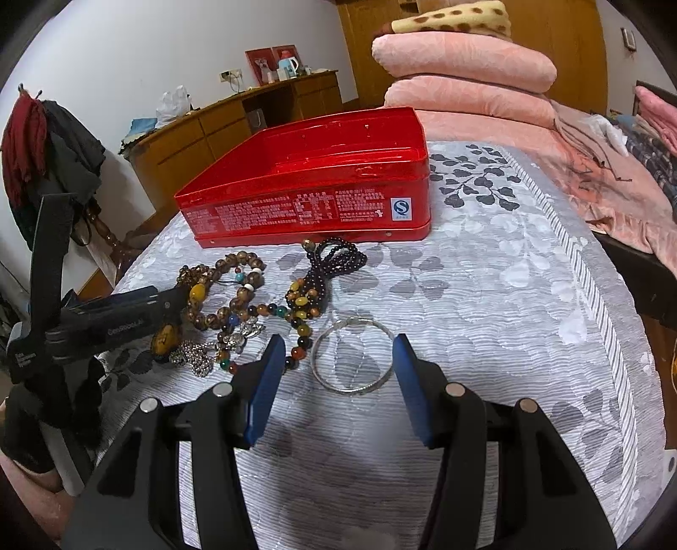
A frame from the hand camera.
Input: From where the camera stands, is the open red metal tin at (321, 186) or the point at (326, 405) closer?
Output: The closer one is the point at (326, 405).
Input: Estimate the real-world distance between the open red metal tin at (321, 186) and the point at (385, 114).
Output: Best guess: 22.8 centimetres.
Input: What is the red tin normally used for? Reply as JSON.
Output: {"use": "storing food or small items"}
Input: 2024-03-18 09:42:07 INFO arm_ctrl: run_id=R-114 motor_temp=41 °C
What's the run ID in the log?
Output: It's R-114.
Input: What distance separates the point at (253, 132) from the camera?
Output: Somewhere near 167.5 centimetres.
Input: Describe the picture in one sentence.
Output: A gripper reaches over a cloth-covered table holding beaded jewelry, a thin metal ring and an open red tin, with a bed and a wooden desk behind.
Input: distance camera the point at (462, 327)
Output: About 14.0 centimetres.
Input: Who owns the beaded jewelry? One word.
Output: Unknown
